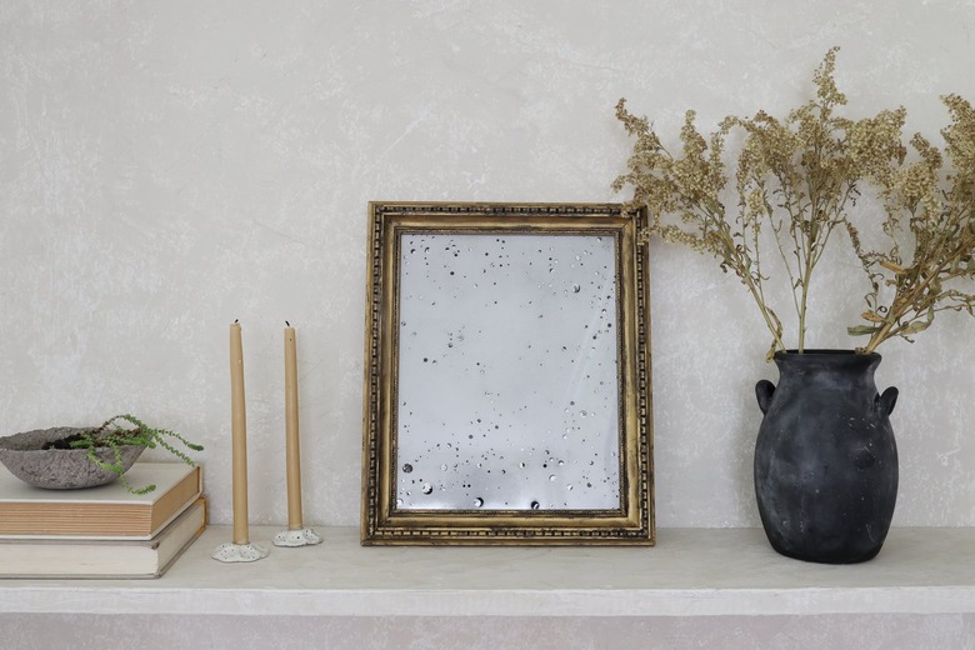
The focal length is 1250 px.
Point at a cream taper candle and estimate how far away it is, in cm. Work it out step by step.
Location: (238, 431)
Opposite edges: (235, 321), (243, 541)
Size in the image = sqrt((243 - 235)^2 + (541 - 321)^2) = 220 px
Physical size ≈ 22.9 cm
Depth = focal length * physical size / size in the image = 1250 * 22.9 / 220 = 130.1 cm
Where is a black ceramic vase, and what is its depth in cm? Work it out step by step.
Location: (825, 458)
Opposite edges: (823, 350), (830, 563)
Size in the image = sqrt((830 - 823)^2 + (563 - 350)^2) = 213 px
Physical size ≈ 21.9 cm
Depth = focal length * physical size / size in the image = 1250 * 21.9 / 213 = 128.5 cm
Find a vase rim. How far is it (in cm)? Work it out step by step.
Location: (824, 353)
Opposite edges: (775, 353), (879, 354)
Size in the image = sqrt((879 - 775)^2 + (354 - 353)^2) = 104 px
Physical size ≈ 11.3 cm
Depth = focal length * physical size / size in the image = 1250 * 11.3 / 104 = 135.8 cm
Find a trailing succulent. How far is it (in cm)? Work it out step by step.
Location: (123, 439)
Opposite edges: (46, 445), (203, 448)
Size in the image = sqrt((203 - 46)^2 + (448 - 445)^2) = 157 px
Physical size ≈ 16.5 cm
Depth = focal length * physical size / size in the image = 1250 * 16.5 / 157 = 131.4 cm
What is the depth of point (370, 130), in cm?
143.1
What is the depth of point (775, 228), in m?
1.426
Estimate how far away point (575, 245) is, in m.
1.397
